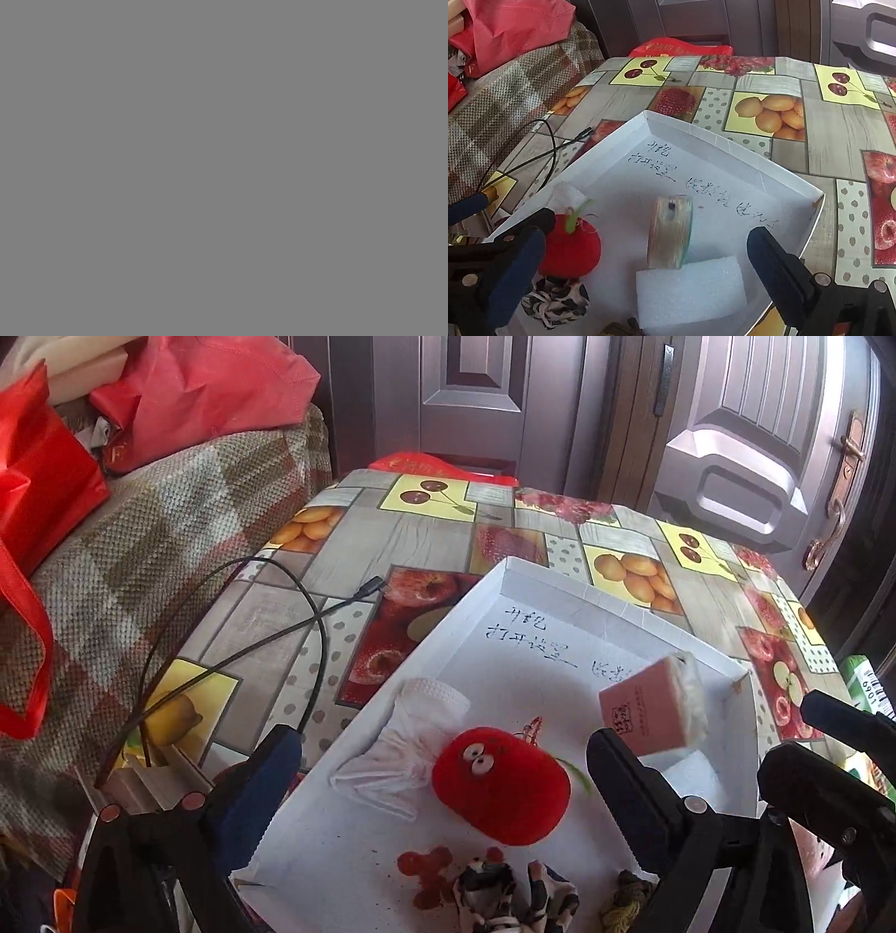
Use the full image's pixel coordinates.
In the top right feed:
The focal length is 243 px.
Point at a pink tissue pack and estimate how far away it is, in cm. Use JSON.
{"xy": [668, 231], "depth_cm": 17.4}
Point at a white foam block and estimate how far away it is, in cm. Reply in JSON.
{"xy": [690, 290], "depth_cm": 17.2}
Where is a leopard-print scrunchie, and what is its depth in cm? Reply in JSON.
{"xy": [555, 300], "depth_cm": 17.8}
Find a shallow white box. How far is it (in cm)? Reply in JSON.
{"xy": [722, 180], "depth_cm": 26.1}
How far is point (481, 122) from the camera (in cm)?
44.3
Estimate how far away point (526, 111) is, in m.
0.543
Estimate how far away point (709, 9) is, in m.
0.622
